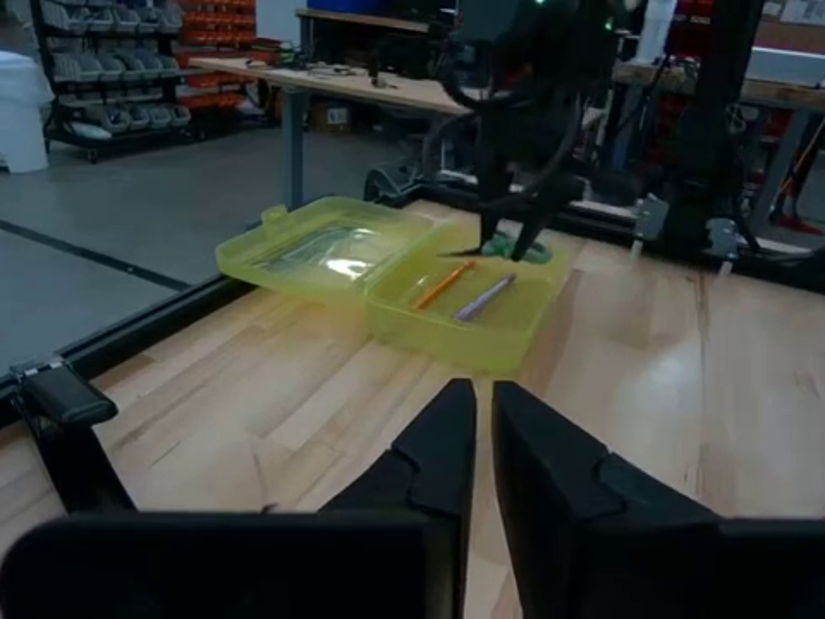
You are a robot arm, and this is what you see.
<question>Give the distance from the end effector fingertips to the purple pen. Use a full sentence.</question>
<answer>The Euclidean distance from the gripper fingertips to the purple pen is 397mm.</answer>
